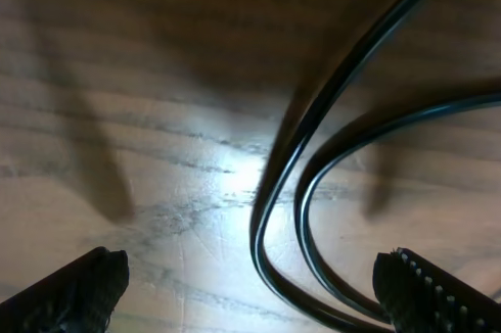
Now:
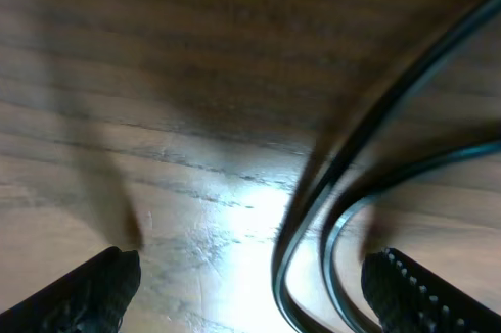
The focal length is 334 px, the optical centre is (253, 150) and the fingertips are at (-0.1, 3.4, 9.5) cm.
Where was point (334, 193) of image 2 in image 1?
[304, 157]
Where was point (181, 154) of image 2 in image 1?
[161, 120]
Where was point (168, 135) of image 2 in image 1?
[148, 101]
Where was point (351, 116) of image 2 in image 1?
[317, 81]
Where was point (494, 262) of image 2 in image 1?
[456, 221]
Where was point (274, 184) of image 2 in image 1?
[249, 148]
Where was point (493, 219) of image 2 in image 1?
[452, 179]
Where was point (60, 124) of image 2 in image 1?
[42, 92]
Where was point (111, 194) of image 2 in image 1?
[95, 163]
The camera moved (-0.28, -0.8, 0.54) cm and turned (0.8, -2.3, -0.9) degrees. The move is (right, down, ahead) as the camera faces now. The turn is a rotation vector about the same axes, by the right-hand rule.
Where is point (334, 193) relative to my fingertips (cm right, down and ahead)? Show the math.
In image 1: (304, 157)
Lens distortion: small
With the camera's turn undone = (304, 157) rotated by (-0.8, 2.3, 0.9) degrees = (318, 163)
Shift in y = 163 − 193 = -30 px
Pixels from centre = 163 − 150 = 13 px
Depth = (focal length × move down − pixels from centre × move ahead) / shift = (334 × (-0.8) − 13 × 0.54) / (-30) = (-267.2 − 7.02) / (-30) = -274.22 / (-30) = 9.1 cm
Right of the camera = (x − centre x) × depth / focal length = (334 − 253) × 9.1 / 334 = 2.2 cm
Down from the camera = (y − centre y) × depth / focal length = (193 − 150) × 9.1 / 334 = 1.2 cm
Offset = (right, down, depth) − fingertips = (2.2, 1.2, 9.1) − (-0.1, 3.4, 9.5) = (2.3, -2.2, -0.4) cm
Between the fingers? no
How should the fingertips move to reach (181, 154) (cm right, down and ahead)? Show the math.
In image 1: (161, 120)
Lens distortion: small
With the camera's turn undone = (161, 120) rotated by (-0.8, 2.3, 0.9) degrees = (176, 124)
Shift in y = 124 − 154 = -30 px
Pixels from centre = 124 − 150 = -26 px
Depth = (focal length × move down − pixels from centre × move ahead) / shift = (334 × (-0.8) − (-26) × 0.54) / (-30) = (-267.2 − (-14.04)) / (-30) = -253.16 / (-30) = 8.4 cm
Right of the camera = (x − centre x) × depth / focal length = (181 − 253) × 8.4 / 334 = -1.8 cm
Down from the camera = (y − centre y) × depth / focal length = (154 − 150) × 8.4 / 334 = 0.1 cm
Offset = (right, down, depth) − fingertips = (-1.8, 0.1, 8.4) − (-0.1, 3.4, 9.5) = (-1.7, -3.3, -1.1) cm
Between the fingers? no
